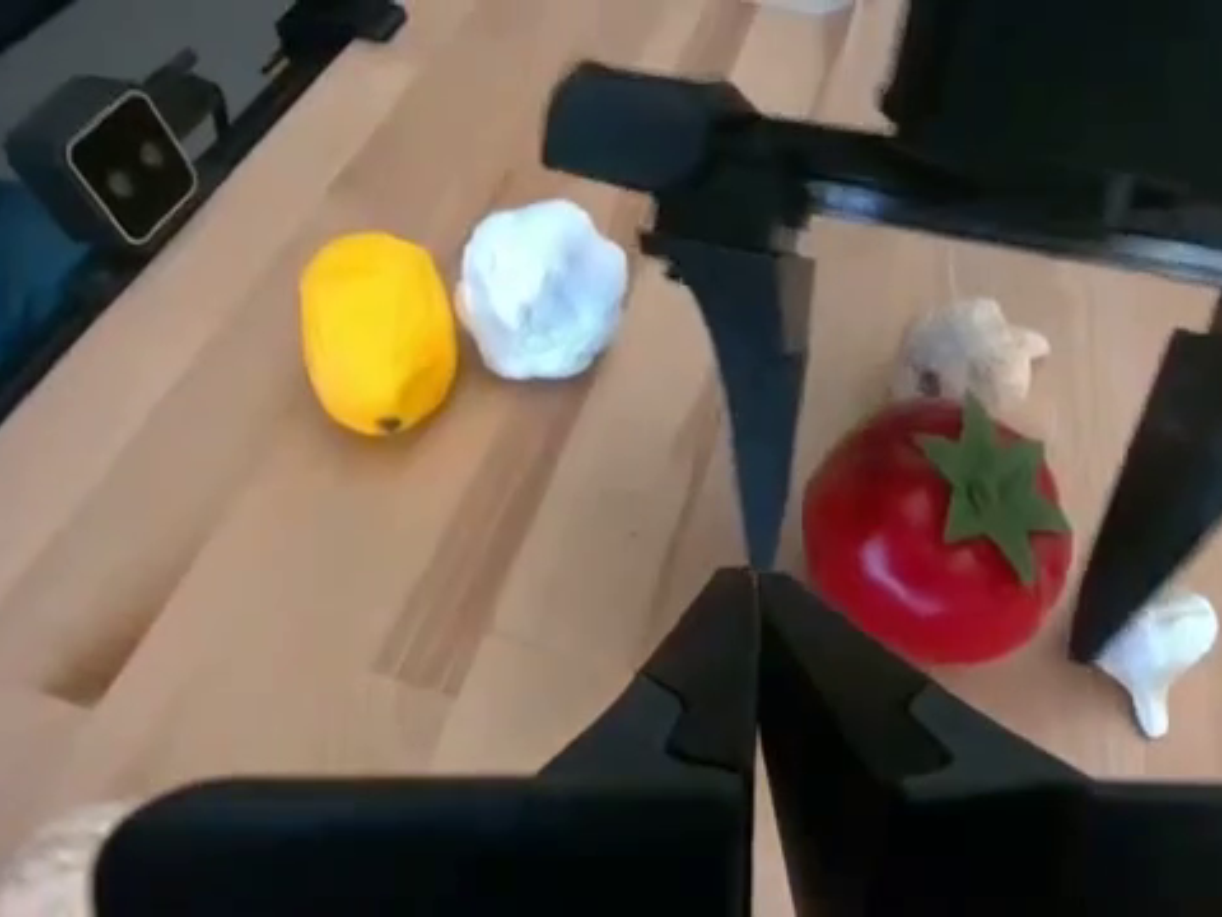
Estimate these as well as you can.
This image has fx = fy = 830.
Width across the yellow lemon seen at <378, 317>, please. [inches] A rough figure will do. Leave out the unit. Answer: 2
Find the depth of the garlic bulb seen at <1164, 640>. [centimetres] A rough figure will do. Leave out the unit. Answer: 21
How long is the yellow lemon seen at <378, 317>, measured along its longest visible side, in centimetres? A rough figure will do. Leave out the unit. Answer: 6
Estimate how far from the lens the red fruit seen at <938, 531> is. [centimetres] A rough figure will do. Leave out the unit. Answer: 19
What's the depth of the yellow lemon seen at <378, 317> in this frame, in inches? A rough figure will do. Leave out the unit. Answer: 10
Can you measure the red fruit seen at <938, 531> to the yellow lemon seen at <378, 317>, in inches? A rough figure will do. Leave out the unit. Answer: 7
